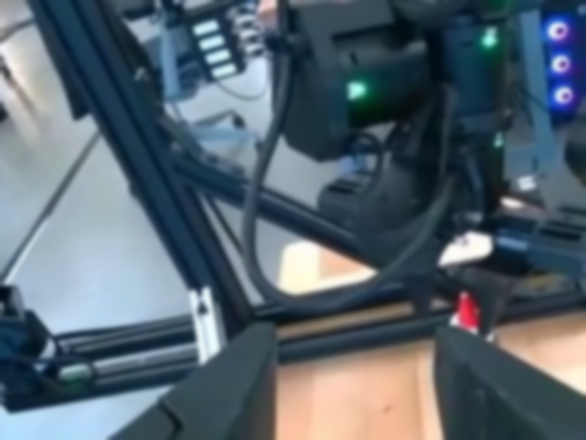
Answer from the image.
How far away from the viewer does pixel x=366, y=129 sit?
0.34m
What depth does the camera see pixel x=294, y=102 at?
0.34m
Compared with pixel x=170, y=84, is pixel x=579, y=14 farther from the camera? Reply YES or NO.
NO
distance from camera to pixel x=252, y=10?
1.78m
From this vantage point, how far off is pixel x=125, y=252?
2.61m
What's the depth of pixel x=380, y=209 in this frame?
0.37m
